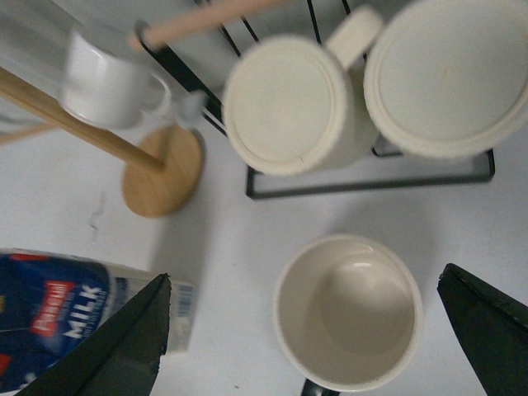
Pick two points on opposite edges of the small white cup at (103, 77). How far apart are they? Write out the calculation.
Real size ≈ 9.7 cm
Edge pixels: (65, 70), (170, 90)
Size in pixels = √((170 − 65)² + (90 − 70)²) = 107 px
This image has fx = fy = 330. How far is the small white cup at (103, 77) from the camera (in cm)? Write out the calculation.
Depth = focal length × real size / size in pixels = 330 × 9.7 / 107 = 29.9 cm
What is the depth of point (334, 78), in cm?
16.9
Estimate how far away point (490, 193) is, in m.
0.268
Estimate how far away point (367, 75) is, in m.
0.165
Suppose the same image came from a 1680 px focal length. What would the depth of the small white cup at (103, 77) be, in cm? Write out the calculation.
Depth = focal length × real size / size in pixels = 1680 × 9.7 / 107 = 152.3 cm
